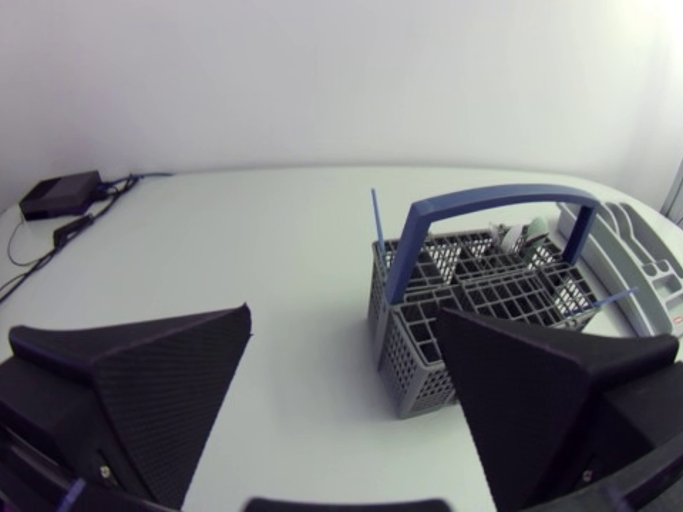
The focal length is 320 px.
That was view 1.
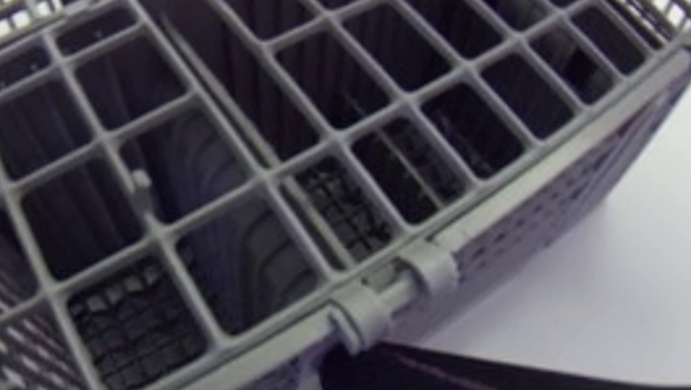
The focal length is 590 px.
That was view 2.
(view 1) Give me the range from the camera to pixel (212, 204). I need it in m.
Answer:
0.584 m
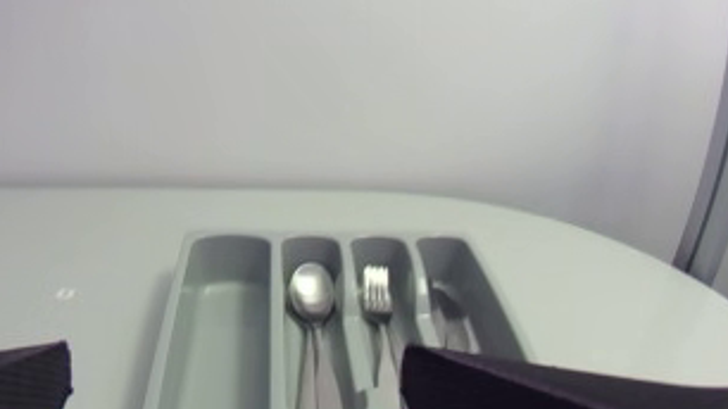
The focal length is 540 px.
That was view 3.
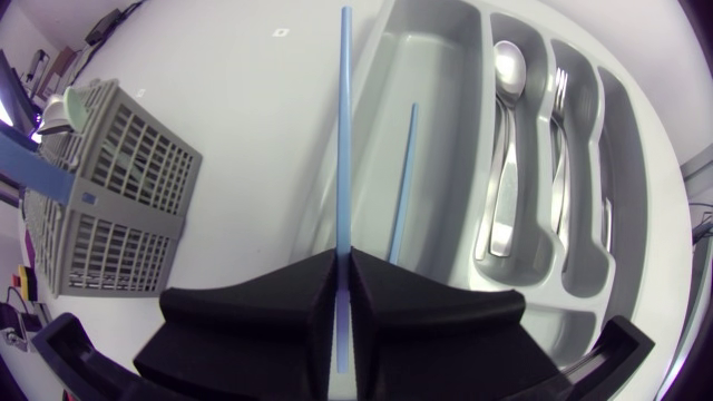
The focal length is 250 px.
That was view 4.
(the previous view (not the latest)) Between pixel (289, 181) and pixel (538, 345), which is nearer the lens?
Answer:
Pixel (538, 345)
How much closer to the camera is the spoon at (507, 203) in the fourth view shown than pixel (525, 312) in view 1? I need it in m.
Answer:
0.100 m
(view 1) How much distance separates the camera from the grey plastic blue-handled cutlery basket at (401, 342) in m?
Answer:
0.253 m
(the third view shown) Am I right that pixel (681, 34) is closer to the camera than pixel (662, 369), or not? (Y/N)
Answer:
N
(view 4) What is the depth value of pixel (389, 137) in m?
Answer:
0.191 m
